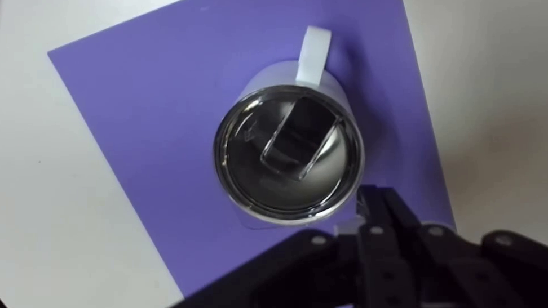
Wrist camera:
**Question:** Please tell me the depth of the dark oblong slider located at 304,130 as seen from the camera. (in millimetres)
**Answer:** 235 mm.

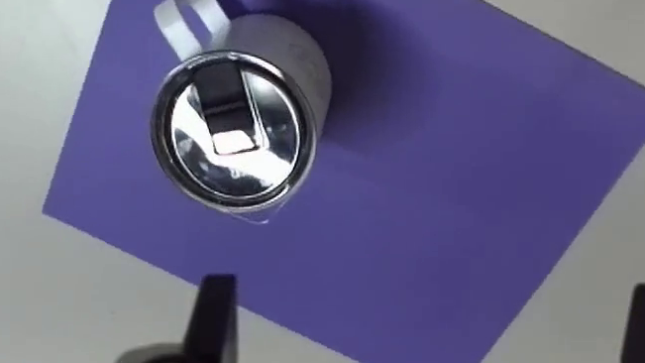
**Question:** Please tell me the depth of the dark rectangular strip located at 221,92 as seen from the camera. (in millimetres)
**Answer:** 366 mm.

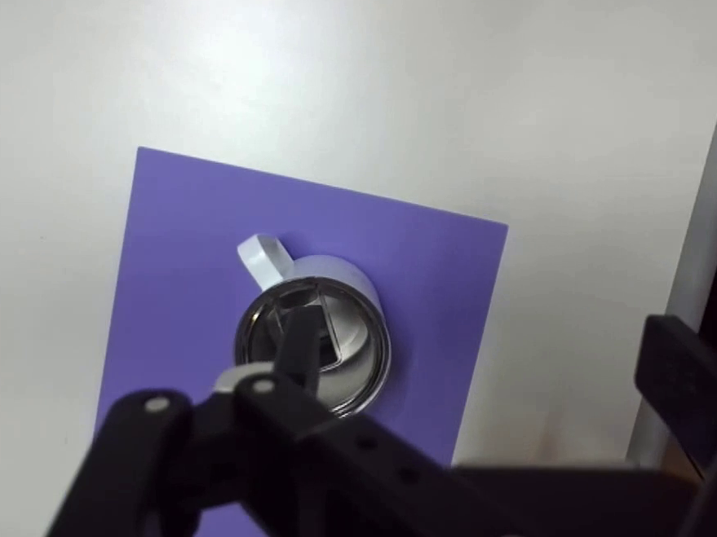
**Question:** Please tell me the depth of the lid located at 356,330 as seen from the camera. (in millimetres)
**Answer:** 334 mm.

